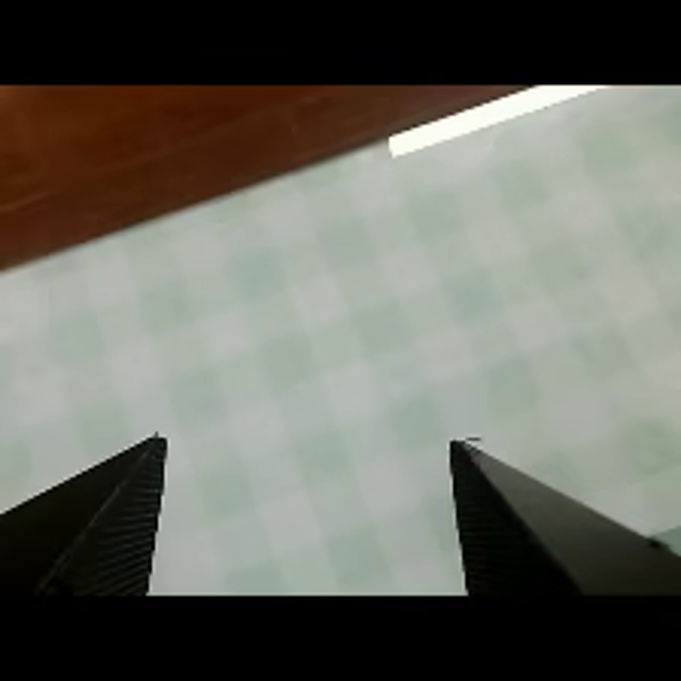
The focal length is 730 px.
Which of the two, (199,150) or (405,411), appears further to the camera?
(199,150)

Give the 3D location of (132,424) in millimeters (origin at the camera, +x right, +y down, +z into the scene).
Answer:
(-142, 55, 560)

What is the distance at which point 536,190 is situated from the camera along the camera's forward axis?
604 mm

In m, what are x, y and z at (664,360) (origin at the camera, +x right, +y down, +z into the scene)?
(0.266, 0.006, 0.561)

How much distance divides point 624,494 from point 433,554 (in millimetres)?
148

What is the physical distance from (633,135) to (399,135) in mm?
196

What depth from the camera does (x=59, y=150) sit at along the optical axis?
2.176 ft

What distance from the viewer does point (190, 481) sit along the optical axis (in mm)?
545

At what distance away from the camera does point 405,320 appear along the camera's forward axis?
576 millimetres

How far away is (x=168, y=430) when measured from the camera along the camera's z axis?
0.56 metres

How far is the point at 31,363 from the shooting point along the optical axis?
579 millimetres

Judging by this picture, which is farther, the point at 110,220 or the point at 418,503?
the point at 110,220

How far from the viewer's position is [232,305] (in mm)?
586

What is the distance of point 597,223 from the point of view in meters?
0.59

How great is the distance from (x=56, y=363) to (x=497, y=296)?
1.158ft

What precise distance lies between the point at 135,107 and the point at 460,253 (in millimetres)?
329

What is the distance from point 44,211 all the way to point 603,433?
503 millimetres

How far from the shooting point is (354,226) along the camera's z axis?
1.973ft

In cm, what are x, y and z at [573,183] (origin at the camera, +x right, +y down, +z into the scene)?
(21.2, -14.0, 60.4)

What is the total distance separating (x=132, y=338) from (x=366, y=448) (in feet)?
0.67
